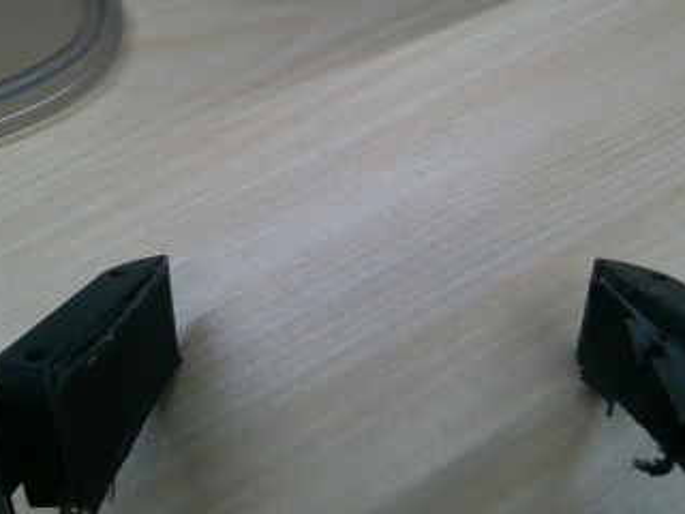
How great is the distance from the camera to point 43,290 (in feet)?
0.35

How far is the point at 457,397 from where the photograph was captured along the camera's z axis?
3.79 inches

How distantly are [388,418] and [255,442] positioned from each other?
0.089 ft

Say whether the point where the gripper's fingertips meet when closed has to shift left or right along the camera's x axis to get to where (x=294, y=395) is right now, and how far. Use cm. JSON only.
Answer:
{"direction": "left", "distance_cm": 1.8}

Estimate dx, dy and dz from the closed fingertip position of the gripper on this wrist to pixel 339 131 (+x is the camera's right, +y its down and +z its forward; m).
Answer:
(-0.009, -0.042, 0.016)

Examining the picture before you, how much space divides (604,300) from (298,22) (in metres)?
0.12

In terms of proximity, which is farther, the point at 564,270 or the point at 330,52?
the point at 330,52

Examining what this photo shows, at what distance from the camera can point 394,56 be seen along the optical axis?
0.14m

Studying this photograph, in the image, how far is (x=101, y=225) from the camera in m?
0.12

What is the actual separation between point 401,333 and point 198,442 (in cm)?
4.8

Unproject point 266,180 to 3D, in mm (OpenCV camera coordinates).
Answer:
(-20, -20, 121)

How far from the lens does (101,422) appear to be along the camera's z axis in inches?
2.60

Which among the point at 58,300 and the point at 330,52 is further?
the point at 330,52

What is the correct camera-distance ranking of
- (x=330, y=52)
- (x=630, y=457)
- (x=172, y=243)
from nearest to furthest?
(x=630, y=457) < (x=172, y=243) < (x=330, y=52)

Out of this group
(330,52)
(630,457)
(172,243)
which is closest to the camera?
(630,457)

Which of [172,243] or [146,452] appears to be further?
[172,243]

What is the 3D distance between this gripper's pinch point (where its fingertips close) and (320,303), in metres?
0.02

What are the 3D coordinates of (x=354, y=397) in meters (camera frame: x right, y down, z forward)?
(0.002, 0.029, 0.096)

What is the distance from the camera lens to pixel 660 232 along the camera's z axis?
11.5cm

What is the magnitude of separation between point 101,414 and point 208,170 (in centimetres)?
7.3

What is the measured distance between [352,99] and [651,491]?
11.6cm

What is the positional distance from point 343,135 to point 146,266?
6.8 cm

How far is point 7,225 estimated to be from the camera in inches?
4.52

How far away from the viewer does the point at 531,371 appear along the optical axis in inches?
3.89

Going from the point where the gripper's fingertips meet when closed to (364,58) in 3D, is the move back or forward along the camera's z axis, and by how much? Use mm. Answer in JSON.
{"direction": "forward", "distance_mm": 29}

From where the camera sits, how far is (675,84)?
138 millimetres

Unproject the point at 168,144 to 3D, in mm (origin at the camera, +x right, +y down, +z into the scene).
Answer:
(-48, -31, 127)
